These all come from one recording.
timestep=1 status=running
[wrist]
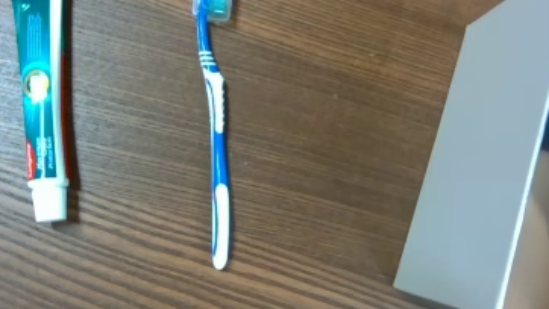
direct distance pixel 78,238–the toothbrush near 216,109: 11.0 centimeters.
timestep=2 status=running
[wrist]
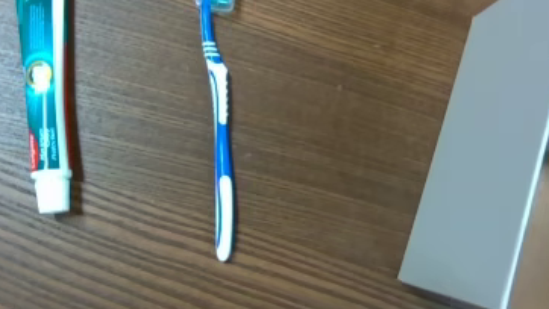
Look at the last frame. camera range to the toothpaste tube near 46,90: 27.0 centimeters.
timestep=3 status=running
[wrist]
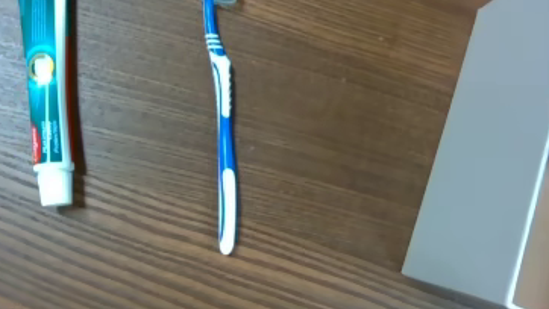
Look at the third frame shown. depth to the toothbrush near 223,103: 28.7 centimeters.
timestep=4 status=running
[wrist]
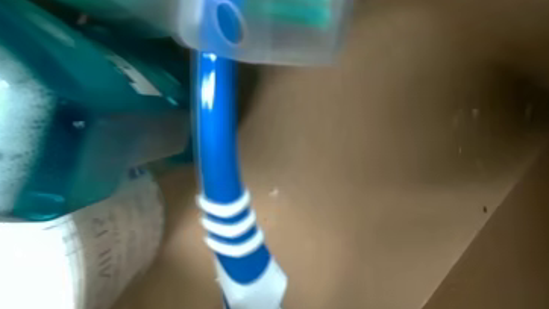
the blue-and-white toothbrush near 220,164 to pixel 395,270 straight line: 14.3 centimeters.
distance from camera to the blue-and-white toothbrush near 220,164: 7.6 centimeters.
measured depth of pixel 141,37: 14.2 centimeters.
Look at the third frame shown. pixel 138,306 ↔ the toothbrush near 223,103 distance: 12.7 centimeters.
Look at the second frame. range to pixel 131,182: 28.6 centimeters.
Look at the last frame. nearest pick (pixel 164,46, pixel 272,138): Pixel 164,46.
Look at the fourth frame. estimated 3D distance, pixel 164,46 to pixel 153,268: 10.5 centimeters.
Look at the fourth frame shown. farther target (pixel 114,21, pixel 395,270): Pixel 395,270.
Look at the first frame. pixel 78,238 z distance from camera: 27.9 centimeters.
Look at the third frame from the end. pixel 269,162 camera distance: 30.0 centimeters.
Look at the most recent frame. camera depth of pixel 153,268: 21.3 centimeters.
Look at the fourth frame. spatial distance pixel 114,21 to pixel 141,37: 1.1 centimeters.
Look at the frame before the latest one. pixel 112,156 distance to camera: 28.4 centimeters.
